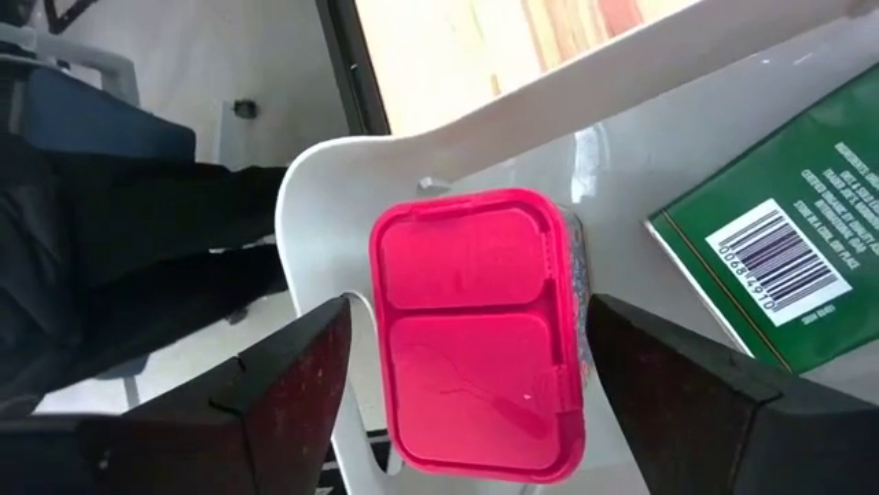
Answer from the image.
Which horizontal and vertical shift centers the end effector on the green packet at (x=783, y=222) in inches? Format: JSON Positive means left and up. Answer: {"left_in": -3, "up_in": 1}
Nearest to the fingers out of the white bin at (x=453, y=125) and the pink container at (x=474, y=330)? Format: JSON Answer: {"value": "pink container"}
